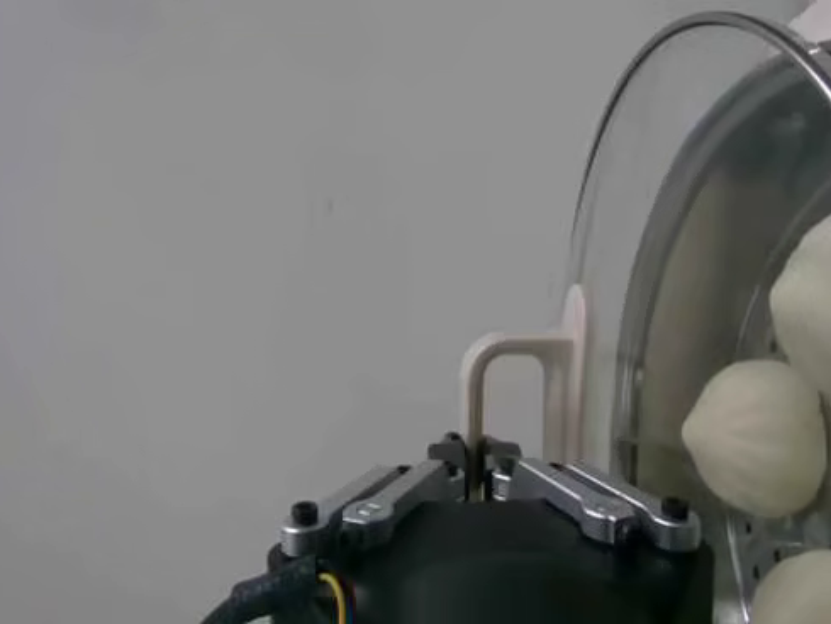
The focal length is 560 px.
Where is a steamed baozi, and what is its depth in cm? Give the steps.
Position in the image: (752, 428)
Endpoints: (753, 362), (753, 514)
Apparent span = 514 - 362 = 152 px
True span ≈ 7.4 cm
Depth = focal length · true span / apparent span = 560 · 7.4 / 152 = 27.3 cm
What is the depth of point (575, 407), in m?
0.238
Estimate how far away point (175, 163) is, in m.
0.553
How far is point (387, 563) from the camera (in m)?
0.144
